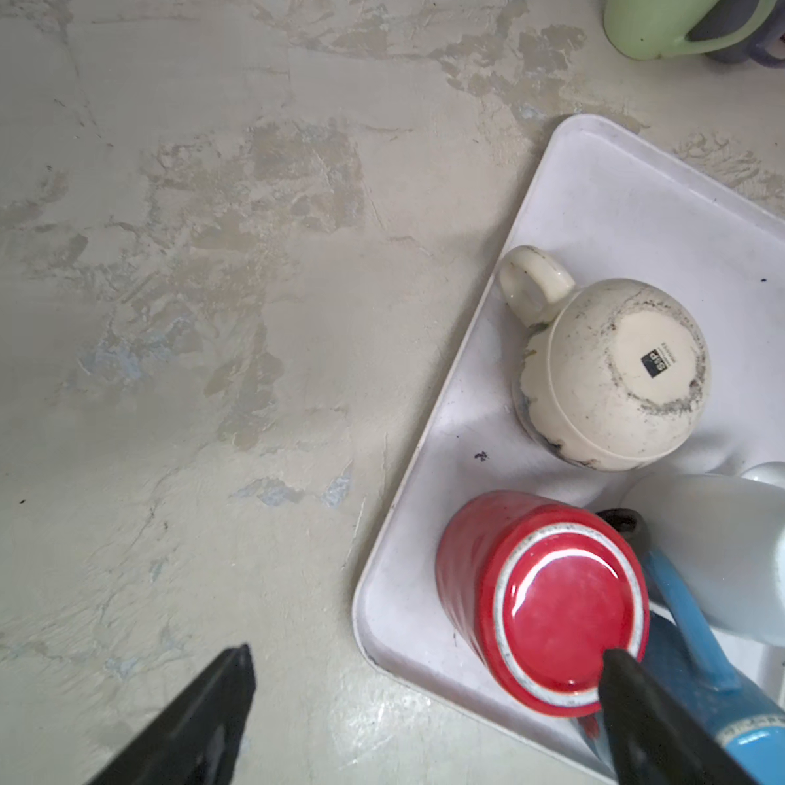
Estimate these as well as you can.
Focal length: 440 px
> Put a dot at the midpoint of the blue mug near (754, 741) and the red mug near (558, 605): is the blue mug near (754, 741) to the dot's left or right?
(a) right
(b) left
(a)
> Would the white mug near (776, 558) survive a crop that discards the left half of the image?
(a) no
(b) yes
(b)
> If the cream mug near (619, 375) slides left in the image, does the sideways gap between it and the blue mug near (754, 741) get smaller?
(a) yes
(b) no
(b)
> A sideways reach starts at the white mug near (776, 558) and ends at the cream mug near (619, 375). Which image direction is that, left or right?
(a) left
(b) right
(a)
